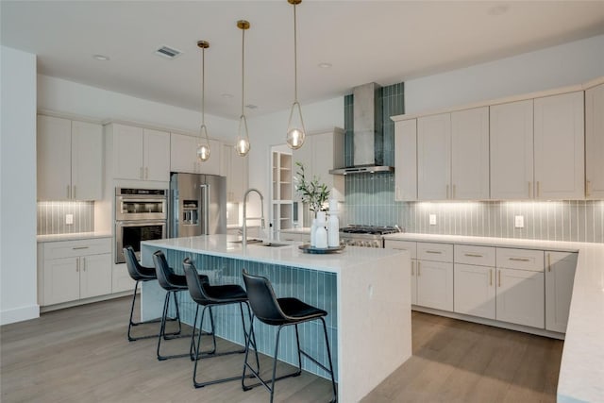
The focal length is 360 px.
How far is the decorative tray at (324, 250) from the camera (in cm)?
267.3
